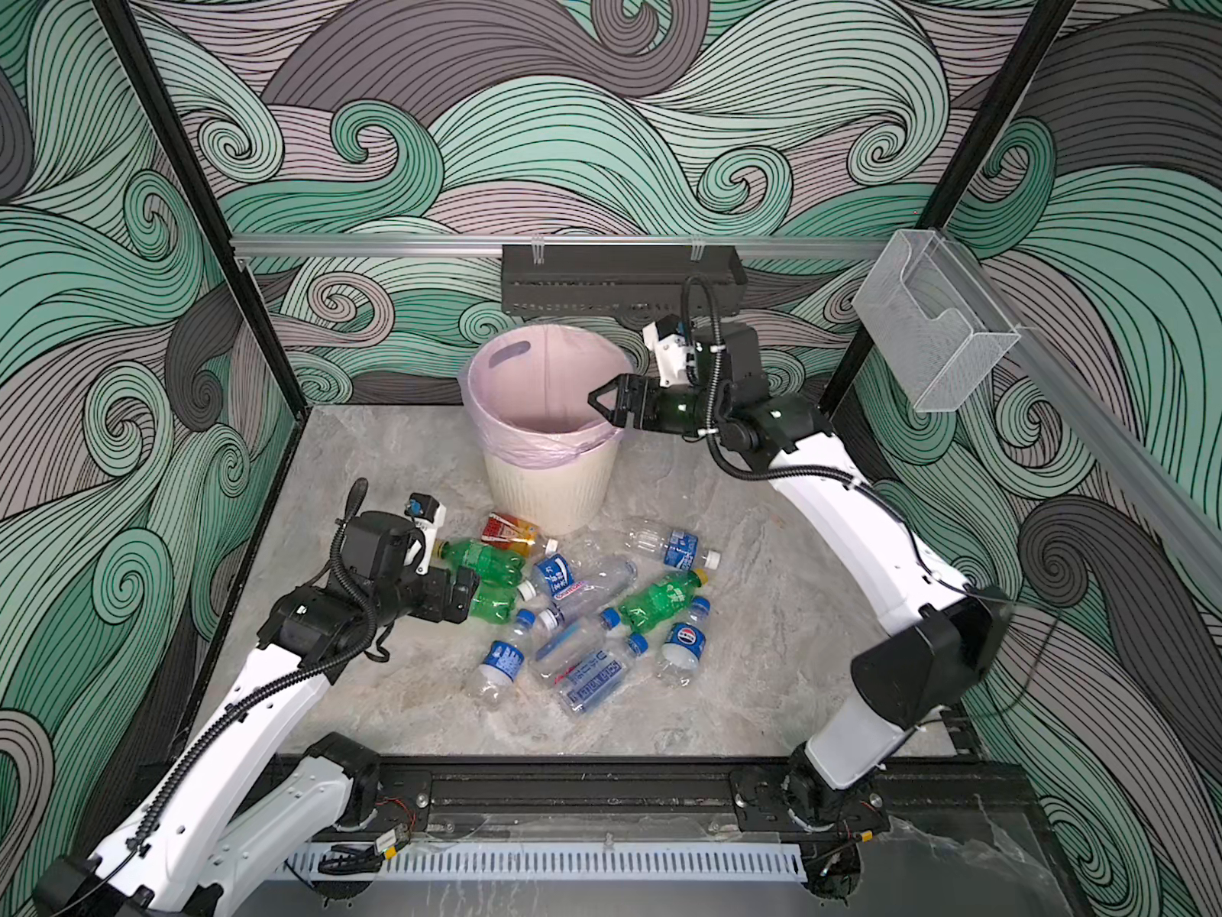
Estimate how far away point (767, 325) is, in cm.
112.4
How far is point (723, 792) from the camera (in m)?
0.769
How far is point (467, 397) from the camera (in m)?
0.853
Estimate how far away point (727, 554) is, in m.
0.995
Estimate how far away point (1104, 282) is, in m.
0.666
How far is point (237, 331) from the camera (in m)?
1.043
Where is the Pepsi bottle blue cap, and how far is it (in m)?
(684, 643), 0.832 m
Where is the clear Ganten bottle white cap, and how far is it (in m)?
(584, 578), 0.923 m
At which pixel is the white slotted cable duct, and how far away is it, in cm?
(761, 861), 70.7 cm
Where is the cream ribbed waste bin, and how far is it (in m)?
(574, 499), 0.931 m
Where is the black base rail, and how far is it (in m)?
(919, 795), 0.765 m
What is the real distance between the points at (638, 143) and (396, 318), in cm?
54.8
